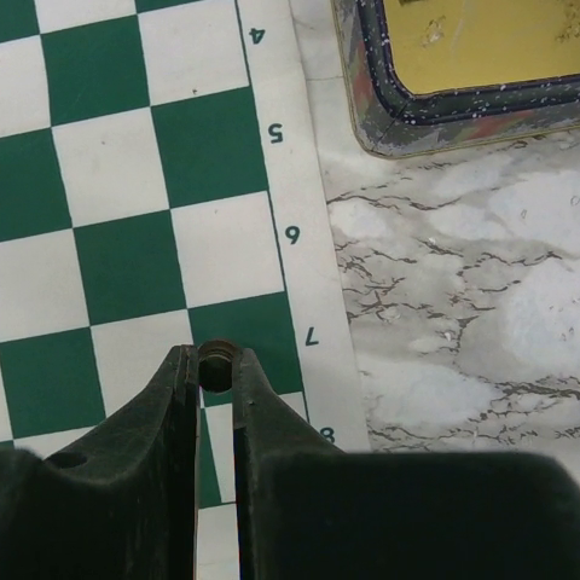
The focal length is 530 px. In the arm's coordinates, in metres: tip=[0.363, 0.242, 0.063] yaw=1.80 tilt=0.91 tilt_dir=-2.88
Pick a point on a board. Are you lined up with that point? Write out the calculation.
Board: at (24, 204)
Spot straight below the gripper: (228, 349)
Gap right in the image ≈ -0.076 m
Gap up in the image ≈ 0.055 m
Image right, in the arm's axes = (cos(yaw), sin(yaw)) = (cos(1.80), sin(1.80)) = (-0.227, 0.974)
Image up, in the arm's axes = (-sin(yaw), cos(yaw)) = (-0.974, -0.227)
Move = gap right · image right + gap up · image up = -0.076 · (-0.227, 0.974) + 0.055 · (-0.974, -0.227) = (-0.036, -0.087) m
New position = tip + move = (0.363, 0.242) + (-0.036, -0.087) = (0.327, 0.155) m
Length of the move = √((-0.036)² + (-0.087)²) = 0.094 m
Lined up (within 0.02 m)? 0.094 ≥ 0.02, so no
